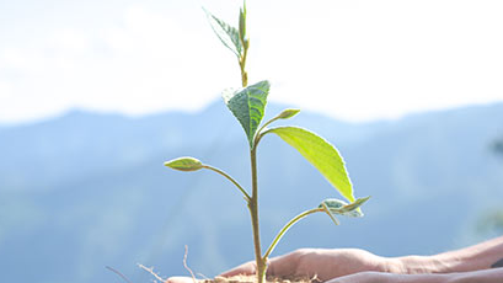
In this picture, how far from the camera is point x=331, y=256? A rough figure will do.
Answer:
Approx. 52 cm.
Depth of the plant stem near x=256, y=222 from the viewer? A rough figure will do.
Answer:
Approx. 45 cm.
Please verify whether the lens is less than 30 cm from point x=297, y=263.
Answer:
No.
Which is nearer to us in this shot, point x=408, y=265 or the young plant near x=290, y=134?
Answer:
The young plant near x=290, y=134.
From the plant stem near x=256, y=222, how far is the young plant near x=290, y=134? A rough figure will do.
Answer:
Approx. 6 cm.
